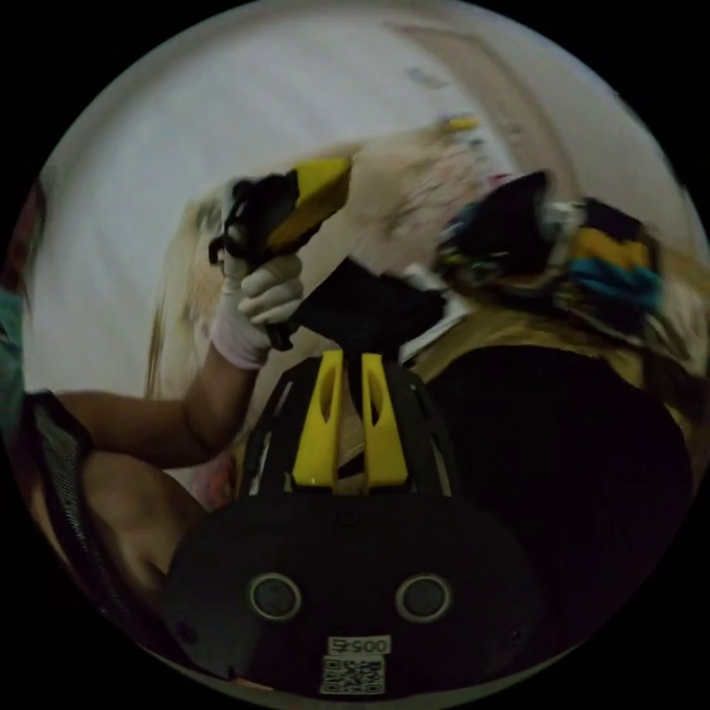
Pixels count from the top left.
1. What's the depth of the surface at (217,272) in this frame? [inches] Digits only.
31.6
